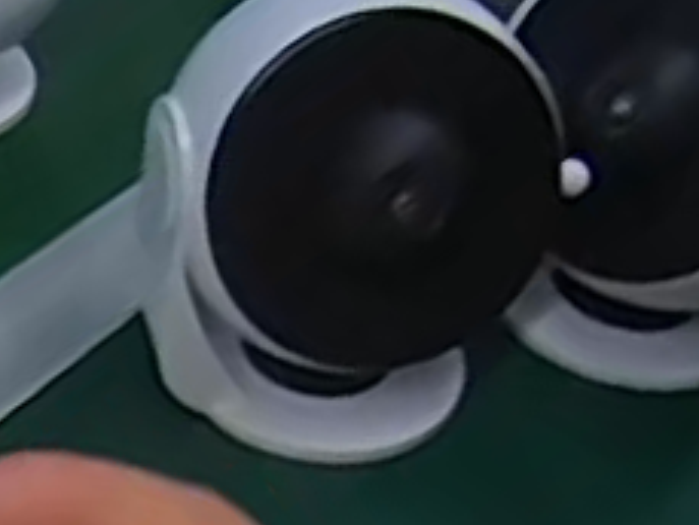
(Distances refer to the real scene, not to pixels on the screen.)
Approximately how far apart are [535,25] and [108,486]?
32.7 centimetres

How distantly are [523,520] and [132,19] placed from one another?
1.213m

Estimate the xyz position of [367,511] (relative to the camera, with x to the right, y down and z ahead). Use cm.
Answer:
(0.5, 8.3, 58.9)

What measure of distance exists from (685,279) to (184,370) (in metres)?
0.143

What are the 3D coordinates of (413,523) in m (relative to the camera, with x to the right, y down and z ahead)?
(0.020, 0.085, 0.579)

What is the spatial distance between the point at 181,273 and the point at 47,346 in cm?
17.5

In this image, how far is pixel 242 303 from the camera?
1.473 ft

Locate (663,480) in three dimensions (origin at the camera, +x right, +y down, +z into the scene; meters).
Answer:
(0.094, 0.065, 0.540)

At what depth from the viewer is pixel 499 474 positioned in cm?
55.1

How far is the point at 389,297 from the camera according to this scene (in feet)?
1.486

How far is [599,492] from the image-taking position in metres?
0.539

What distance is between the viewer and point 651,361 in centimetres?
53.9

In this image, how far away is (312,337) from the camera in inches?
17.74

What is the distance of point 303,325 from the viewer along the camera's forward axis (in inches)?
17.71

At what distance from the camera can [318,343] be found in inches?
17.79

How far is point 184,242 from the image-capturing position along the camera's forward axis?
17.73 inches
